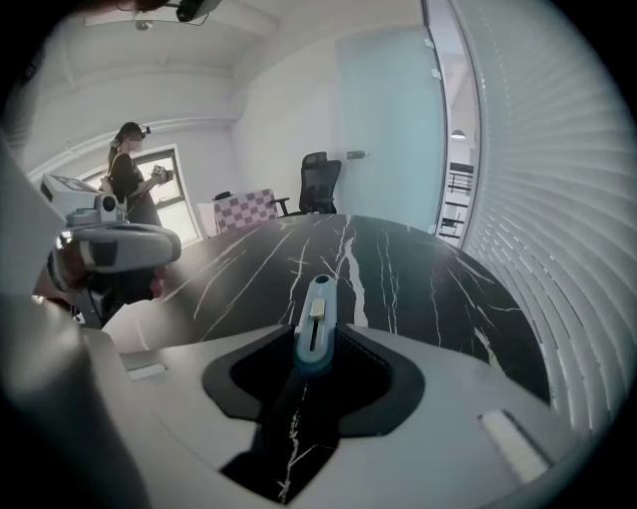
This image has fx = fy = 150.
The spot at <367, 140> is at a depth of 124 centimetres.
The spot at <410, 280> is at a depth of 21 centimetres.
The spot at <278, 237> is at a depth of 42 centimetres.
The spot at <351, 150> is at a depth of 137 centimetres.
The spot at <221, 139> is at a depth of 218 centimetres.
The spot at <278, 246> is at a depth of 37 centimetres.
